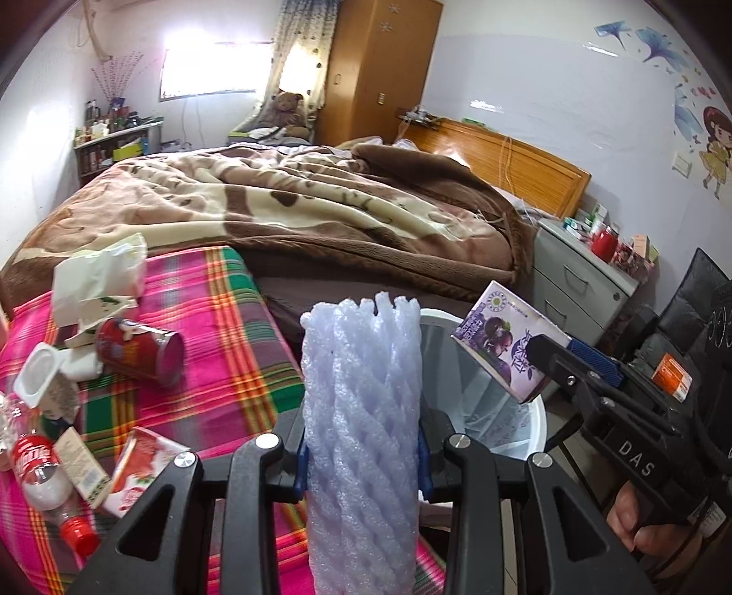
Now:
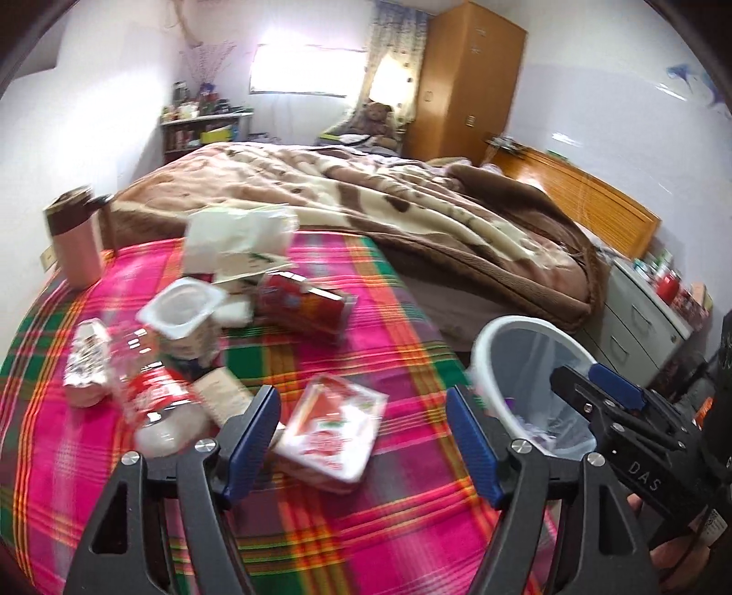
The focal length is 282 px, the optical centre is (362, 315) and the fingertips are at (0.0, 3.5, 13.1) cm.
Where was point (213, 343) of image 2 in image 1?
[72, 399]
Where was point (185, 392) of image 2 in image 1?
[43, 456]
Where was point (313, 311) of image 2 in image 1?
[134, 358]
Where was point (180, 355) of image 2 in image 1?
[48, 416]
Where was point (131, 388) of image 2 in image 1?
[13, 456]
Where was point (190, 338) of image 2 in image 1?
[45, 403]
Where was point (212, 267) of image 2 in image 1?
[77, 317]
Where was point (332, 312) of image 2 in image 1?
[149, 356]
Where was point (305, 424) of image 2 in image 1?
[121, 481]
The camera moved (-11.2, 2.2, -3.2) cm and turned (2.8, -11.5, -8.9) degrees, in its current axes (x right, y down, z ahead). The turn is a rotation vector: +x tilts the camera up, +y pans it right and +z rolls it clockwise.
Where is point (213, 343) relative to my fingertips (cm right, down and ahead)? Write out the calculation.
In image 1: (72, 399)
Lens distortion: too large to triangulate
Depth: about 22.7 cm
Right of the camera: about -13.3 cm
Down from the camera: about 2.4 cm
Offset = (right, down, depth) - fingertips = (-13.3, 2.4, 22.7) - (0.0, 3.5, 13.1) = (-13.3, -1.1, 9.6) cm
Would the fingertips close on that exact spot? no
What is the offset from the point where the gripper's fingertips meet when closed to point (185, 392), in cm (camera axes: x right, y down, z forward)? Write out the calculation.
In image 1: (43, 456)
Lens distortion: too large to triangulate
Depth: about 15.1 cm
Right of the camera: about -11.3 cm
Down from the camera: about 5.0 cm
Offset = (right, down, depth) - fingertips = (-11.3, 5.0, 15.1) - (0.0, 3.5, 13.1) = (-11.3, 1.5, 2.0) cm
Would the fingertips close on that exact spot? no
